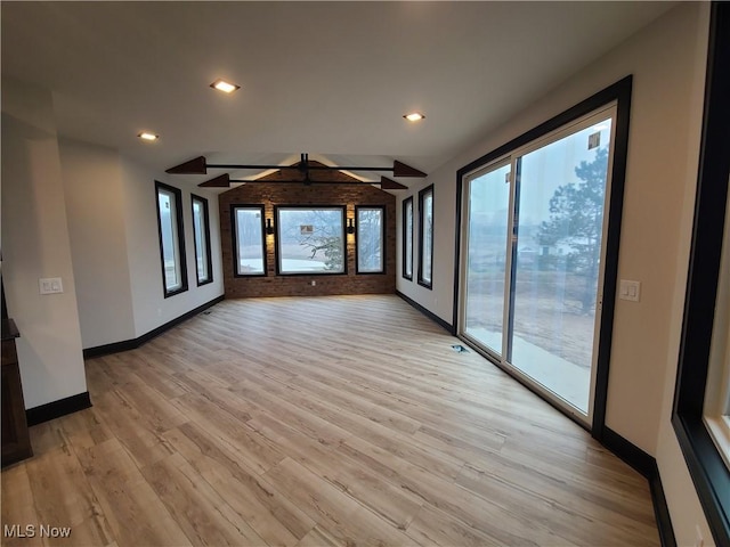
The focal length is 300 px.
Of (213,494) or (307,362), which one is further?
(307,362)

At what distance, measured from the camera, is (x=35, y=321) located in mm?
2414

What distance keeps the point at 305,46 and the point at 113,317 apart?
4094mm

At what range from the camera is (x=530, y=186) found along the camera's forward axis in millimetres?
2934

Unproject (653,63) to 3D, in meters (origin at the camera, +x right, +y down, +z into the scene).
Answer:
(1.65, -1.20, 1.73)

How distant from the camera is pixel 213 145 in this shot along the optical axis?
3.88 meters

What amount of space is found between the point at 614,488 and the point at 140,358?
474 cm

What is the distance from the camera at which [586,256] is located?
231 cm

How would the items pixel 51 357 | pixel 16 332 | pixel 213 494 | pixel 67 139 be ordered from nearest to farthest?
pixel 213 494 → pixel 16 332 → pixel 51 357 → pixel 67 139

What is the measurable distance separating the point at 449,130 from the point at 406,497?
3.41m

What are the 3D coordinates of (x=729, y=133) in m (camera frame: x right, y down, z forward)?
(1.59, -0.61, 1.32)

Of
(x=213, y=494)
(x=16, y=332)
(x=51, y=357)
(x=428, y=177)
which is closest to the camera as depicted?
(x=213, y=494)

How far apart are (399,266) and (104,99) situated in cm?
628

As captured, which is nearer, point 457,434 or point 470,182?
point 457,434

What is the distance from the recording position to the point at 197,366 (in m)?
3.57

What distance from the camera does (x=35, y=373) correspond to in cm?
244

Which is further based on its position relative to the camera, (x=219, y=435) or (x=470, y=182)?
(x=470, y=182)

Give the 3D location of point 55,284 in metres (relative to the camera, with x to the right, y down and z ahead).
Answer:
(-2.54, 0.09, 2.48)

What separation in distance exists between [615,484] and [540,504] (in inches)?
20.3

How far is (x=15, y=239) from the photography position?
2.30m

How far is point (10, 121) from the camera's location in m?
2.22

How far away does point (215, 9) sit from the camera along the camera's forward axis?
5.24 ft

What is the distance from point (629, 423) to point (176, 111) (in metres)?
4.34
